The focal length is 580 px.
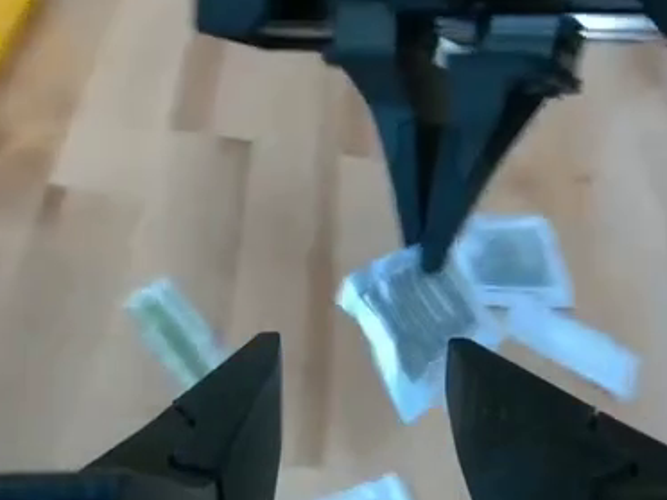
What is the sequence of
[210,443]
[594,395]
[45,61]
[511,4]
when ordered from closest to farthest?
1. [210,443]
2. [511,4]
3. [594,395]
4. [45,61]

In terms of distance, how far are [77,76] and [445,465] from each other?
254 mm

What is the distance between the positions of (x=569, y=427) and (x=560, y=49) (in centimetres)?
12.4

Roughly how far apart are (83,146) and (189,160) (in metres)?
0.05

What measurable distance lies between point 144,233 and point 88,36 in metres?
0.13

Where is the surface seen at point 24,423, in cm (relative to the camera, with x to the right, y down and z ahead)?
(-10.9, 6.1, 19.9)

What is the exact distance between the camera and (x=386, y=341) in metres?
0.18

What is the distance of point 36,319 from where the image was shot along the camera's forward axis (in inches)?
8.69

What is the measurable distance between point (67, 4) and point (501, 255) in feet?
0.89

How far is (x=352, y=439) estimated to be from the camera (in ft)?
0.71

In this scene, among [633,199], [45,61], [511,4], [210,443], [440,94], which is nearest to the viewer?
[210,443]

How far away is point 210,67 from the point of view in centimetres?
31.4

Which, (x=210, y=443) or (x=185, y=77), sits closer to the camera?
(x=210, y=443)

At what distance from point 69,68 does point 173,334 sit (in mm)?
161

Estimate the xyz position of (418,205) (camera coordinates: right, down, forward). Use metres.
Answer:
(0.028, -0.015, 0.195)

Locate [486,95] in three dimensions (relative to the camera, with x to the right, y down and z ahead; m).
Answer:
(0.045, -0.045, 0.171)

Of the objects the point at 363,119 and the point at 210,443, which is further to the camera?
the point at 363,119

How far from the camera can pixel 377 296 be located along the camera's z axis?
0.617ft

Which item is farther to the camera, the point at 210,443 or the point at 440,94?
the point at 440,94

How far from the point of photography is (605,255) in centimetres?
29.2

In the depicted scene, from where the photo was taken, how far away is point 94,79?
11.56 inches

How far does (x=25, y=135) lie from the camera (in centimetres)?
26.7

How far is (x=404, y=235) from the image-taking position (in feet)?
0.66
